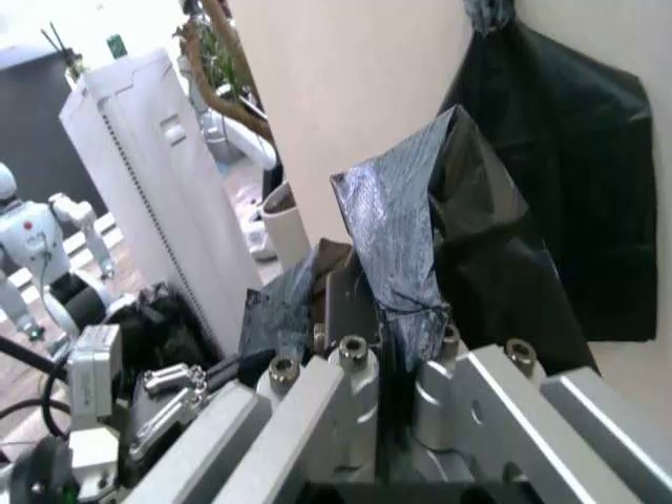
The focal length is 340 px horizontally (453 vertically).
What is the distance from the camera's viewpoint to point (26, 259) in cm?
193.3

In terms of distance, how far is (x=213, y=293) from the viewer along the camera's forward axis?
132.9cm

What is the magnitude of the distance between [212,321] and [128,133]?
0.58 m

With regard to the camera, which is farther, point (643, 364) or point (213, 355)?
point (213, 355)

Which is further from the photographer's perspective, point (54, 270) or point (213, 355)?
point (54, 270)

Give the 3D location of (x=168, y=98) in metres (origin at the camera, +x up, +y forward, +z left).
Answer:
(0.413, 1.189, 0.578)

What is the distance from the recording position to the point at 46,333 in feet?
6.79

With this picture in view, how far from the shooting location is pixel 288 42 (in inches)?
27.06

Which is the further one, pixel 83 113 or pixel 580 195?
pixel 83 113

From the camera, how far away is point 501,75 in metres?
0.44

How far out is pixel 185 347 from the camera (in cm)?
121.6

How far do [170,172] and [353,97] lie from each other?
2.729 feet

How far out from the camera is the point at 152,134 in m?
1.16

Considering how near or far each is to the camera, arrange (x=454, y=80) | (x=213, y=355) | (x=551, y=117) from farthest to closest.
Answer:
(x=213, y=355) → (x=454, y=80) → (x=551, y=117)

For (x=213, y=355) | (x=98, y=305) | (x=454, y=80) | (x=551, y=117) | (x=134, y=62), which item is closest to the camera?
(x=551, y=117)

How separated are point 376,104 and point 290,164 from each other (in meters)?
0.29

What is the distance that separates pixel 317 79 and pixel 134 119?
0.78 metres

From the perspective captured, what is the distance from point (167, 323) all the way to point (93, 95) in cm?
60.2

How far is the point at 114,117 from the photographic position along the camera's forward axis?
1087mm

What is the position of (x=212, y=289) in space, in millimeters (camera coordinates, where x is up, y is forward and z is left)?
(-101, 1326, 468)

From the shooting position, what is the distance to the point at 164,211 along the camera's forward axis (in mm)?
1199

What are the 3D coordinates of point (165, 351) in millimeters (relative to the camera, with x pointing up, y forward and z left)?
(-255, 1194, 590)

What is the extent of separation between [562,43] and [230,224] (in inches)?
46.46
